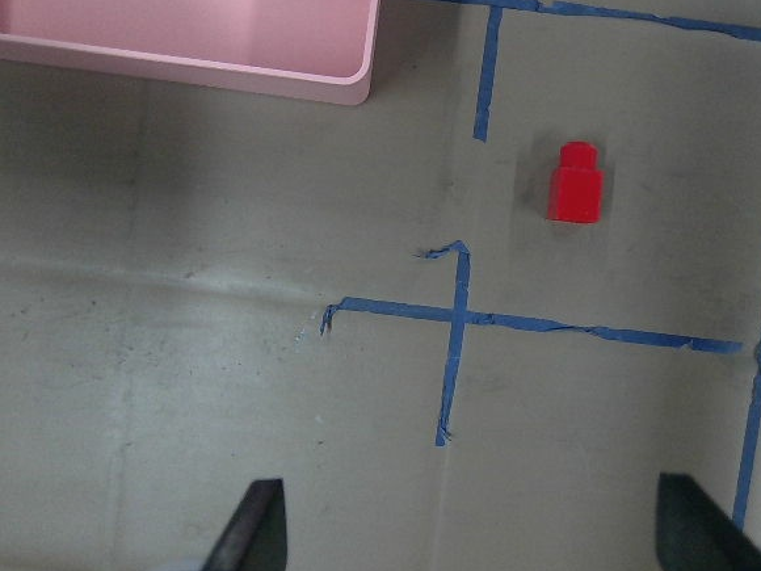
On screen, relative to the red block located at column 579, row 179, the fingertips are lower.
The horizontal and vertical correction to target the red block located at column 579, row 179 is 9.8 centimeters right and 9.2 centimeters up.
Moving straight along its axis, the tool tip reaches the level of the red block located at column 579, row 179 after 28.4 centimeters.
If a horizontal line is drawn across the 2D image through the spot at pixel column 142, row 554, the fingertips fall above it.
